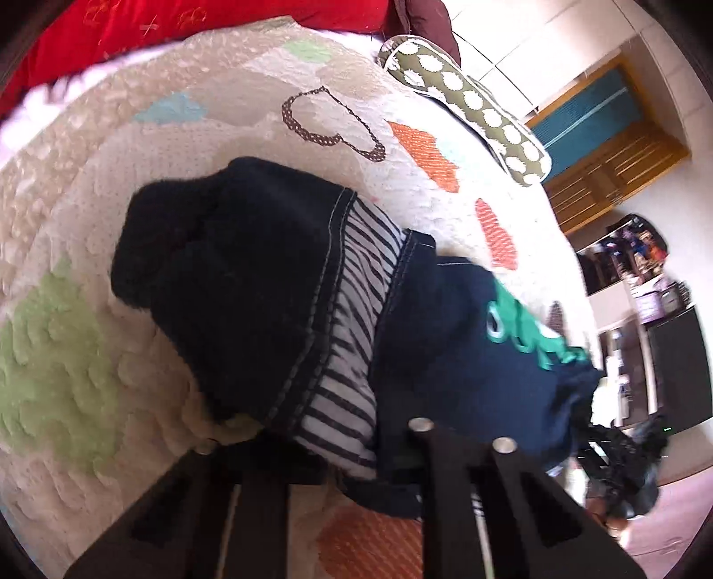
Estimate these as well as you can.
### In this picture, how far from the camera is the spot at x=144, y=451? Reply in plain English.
Relative to the camera, the spot at x=144, y=451 sits at a depth of 7.0 cm.

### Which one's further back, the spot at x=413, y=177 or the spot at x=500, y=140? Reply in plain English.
Between the spot at x=413, y=177 and the spot at x=500, y=140, the greater distance from the camera belongs to the spot at x=500, y=140.

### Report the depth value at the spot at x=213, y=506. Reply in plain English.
The depth of the spot at x=213, y=506 is 4.9 cm.

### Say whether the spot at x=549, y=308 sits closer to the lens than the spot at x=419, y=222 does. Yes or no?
no

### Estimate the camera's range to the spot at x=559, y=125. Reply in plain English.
The spot at x=559, y=125 has a depth from the camera of 185.7 cm.

